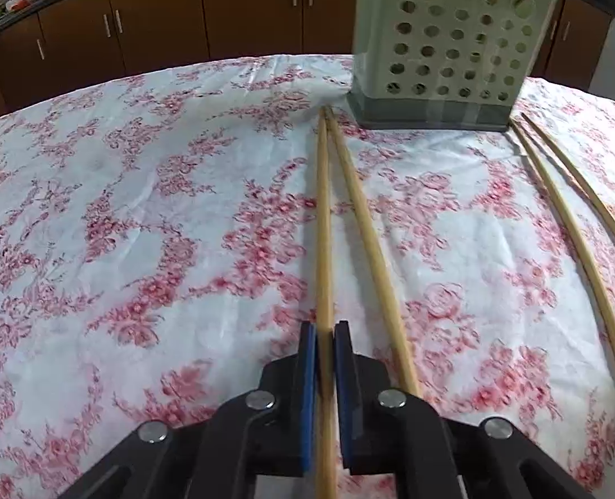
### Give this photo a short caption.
Gripper over a wooden stick on a floral tablecloth

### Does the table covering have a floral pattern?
Yes, it does.

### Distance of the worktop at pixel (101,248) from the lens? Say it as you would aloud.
sixteen centimetres

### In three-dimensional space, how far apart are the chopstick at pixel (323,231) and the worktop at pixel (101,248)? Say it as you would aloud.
twelve centimetres

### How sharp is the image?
It's a little soft, but the main objects are easy to make out.

